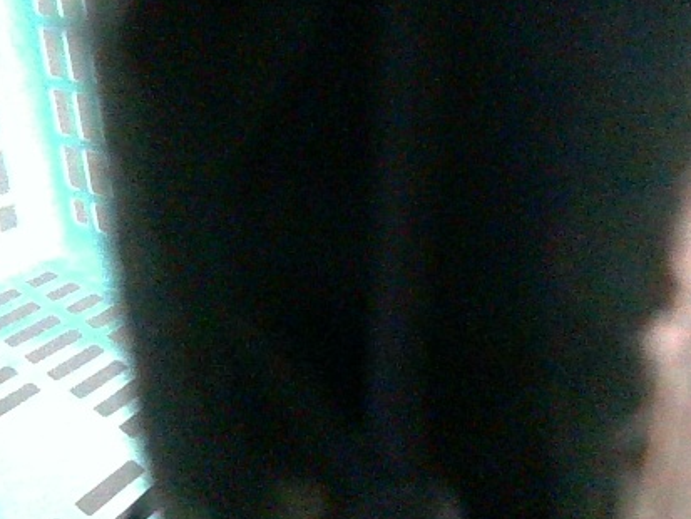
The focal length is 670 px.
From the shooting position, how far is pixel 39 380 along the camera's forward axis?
270mm

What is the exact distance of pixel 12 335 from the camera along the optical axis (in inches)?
11.40

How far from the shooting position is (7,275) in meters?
0.319

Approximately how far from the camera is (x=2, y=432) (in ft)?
0.817

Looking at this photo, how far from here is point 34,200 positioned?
1.051 ft
